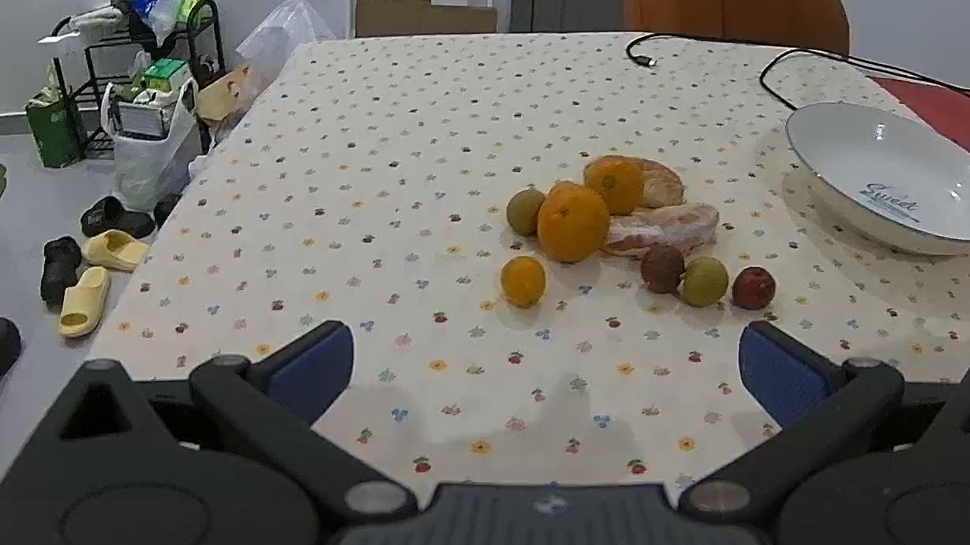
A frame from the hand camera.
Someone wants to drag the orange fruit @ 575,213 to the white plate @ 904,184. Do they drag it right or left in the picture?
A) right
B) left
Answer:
A) right
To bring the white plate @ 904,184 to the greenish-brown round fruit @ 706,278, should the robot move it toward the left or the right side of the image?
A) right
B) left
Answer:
B) left
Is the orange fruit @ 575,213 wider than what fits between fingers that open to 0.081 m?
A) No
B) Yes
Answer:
A) No
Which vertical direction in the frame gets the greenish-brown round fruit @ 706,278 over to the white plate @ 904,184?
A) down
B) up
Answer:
B) up
